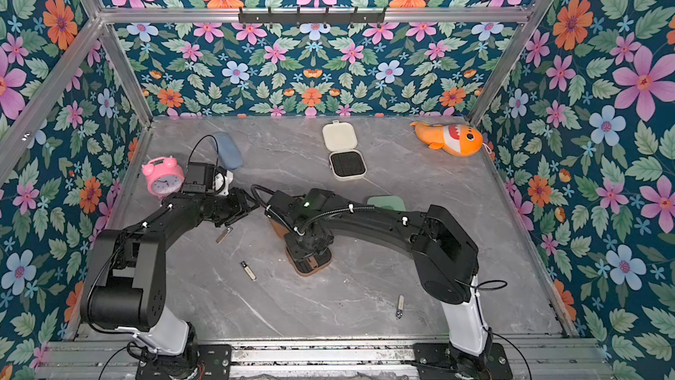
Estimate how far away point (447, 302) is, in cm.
52.2
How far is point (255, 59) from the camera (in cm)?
108.5
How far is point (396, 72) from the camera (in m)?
1.123
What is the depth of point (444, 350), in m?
0.763
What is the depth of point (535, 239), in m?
0.979
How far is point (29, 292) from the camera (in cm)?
74.0
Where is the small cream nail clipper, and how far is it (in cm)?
(253, 276), 87.5 cm
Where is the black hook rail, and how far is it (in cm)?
(326, 18), 93.6 cm
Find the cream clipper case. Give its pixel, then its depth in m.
(347, 163), 1.098 m
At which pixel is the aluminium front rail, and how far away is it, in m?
(55, 363), 0.766 m
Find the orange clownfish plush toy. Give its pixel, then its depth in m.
(456, 140), 1.060 m
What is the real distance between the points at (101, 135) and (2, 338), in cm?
53.2
